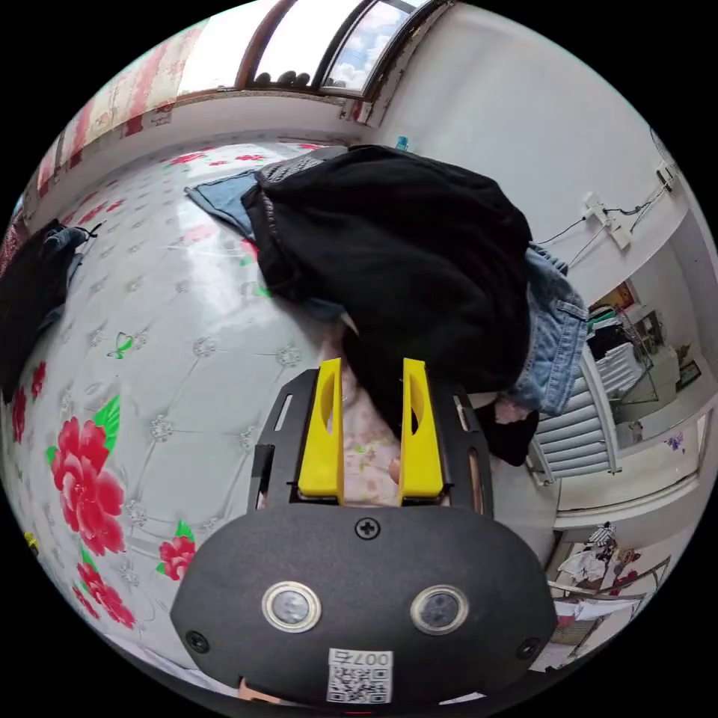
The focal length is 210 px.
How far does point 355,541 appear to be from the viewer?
41 millimetres

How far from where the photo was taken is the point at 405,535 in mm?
42

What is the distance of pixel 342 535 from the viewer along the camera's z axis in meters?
0.043
